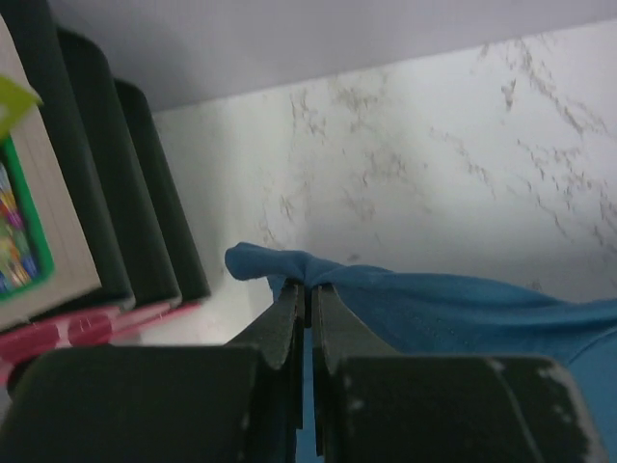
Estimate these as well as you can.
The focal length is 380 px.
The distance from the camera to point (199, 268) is 29.4 cm.
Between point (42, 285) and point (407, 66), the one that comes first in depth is point (42, 285).
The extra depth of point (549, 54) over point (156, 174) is 4.6 cm.
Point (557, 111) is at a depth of 33.3 cm.
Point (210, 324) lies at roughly 32.2 cm from the camera.
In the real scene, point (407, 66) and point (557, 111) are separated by 13.9 cm, point to point.
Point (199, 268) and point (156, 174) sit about 8.2 cm from each other.
